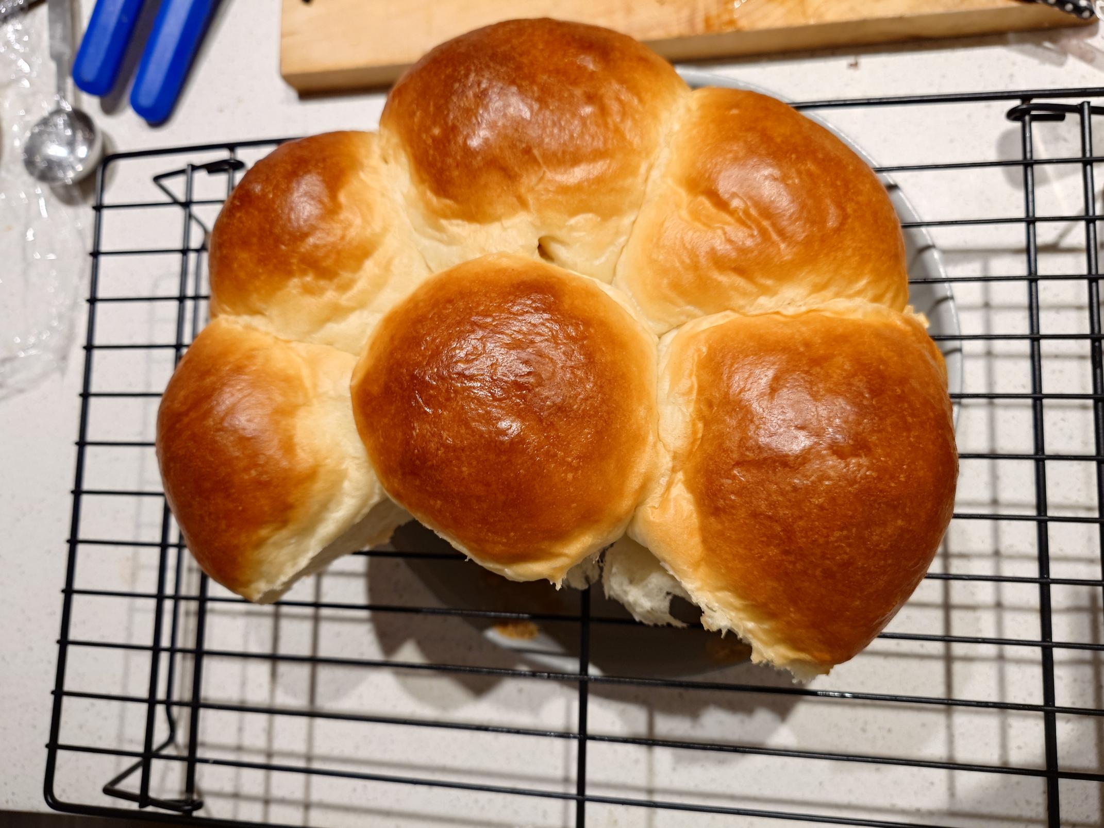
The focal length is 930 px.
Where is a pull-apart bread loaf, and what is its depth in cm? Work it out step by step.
Pixel: (560, 362)
Edges: (212, 296), (946, 406)
Apparent size = √((946 − 212)² + (406 − 296)²) = 742 px
True size ≈ 21.0 cm
Depth = focal length × true size / apparent size = 930 × 21.0 / 742 = 26.3 cm
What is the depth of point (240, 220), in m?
0.29
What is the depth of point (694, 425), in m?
0.26
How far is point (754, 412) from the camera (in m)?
0.25
